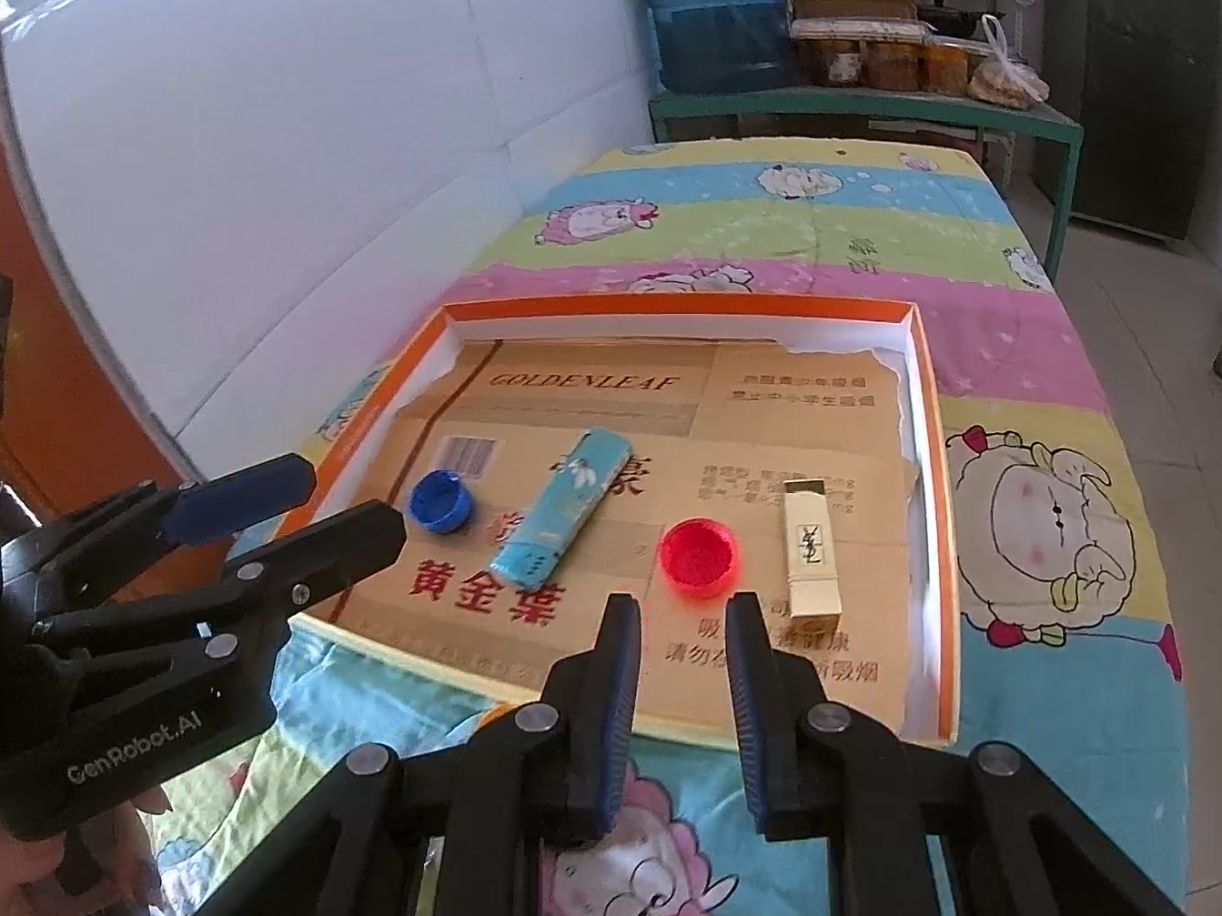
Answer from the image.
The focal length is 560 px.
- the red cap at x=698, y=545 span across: 3.3 cm
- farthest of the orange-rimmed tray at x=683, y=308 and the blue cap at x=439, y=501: the orange-rimmed tray
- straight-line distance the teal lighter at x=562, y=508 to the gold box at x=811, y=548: 10.5 cm
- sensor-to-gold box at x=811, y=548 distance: 20.2 cm
